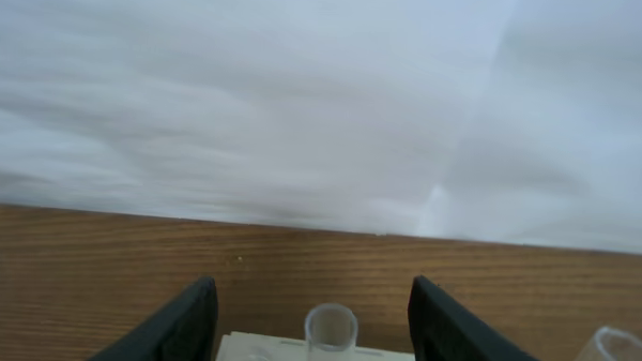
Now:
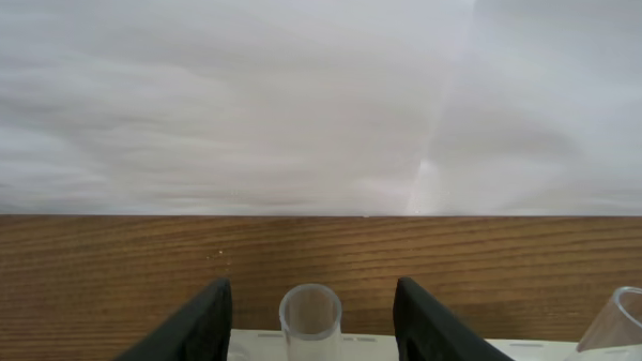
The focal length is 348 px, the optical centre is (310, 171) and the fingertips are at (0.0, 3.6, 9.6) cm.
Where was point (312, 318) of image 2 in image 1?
[332, 332]
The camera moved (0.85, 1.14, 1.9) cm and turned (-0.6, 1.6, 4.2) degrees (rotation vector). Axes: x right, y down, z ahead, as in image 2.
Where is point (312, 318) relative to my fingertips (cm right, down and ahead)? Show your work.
Match in image 1: (332, 332)
Lens distortion: small
Without the rotation = (332, 332) rotated by (0.6, -1.6, -4.2) degrees = (334, 326)
Disparity in x = 334 - 312 = 22 px
Pixels from centre = 334 - 310 = 24 px
Depth = (focal length * move right - pixels from centre * move ahead) / disparity = (348 * 0.85 - 24 * 1.9) / 22 = (295.8 - 45.6) / 22 = 250.2 / 22 = 11.4 cm
Right of the camera = (x - centre x) * depth / focal length = (312 - 310) * 11.4 / 348 = 0.1 cm
Down from the camera = (y - centre y) * depth / focal length = (318 - 171) * 11.4 / 348 = 4.8 cm
From the fingertips = (right, down, depth) - fingertips = (0.1, 4.8, 11.4) - (0.0, 3.6, 9.6) = (0.1, 1.2, 1.8) cm
If I closed now, would that point be between the fingertips? no
